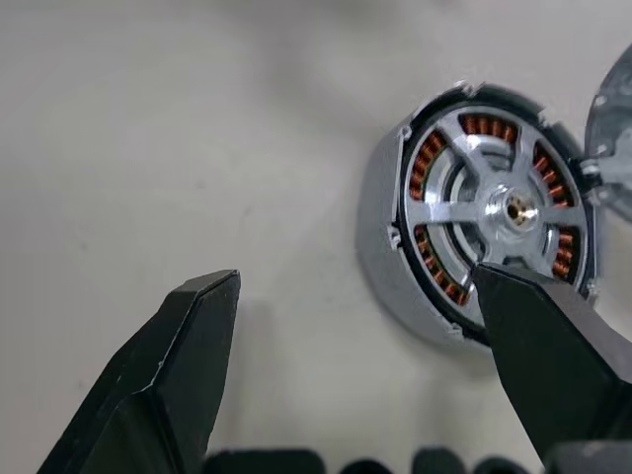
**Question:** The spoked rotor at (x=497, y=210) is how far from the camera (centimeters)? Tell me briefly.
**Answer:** 13.0 centimetres from the camera.

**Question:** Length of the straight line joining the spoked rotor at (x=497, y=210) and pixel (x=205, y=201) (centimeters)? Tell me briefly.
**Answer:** Somewhere around 9.7 centimetres.

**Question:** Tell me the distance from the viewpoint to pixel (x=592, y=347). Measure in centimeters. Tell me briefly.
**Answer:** 6.2 centimetres from the camera.

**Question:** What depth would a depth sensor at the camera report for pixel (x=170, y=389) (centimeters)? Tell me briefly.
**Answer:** Roughly 6.2 centimetres from the viewpoint.

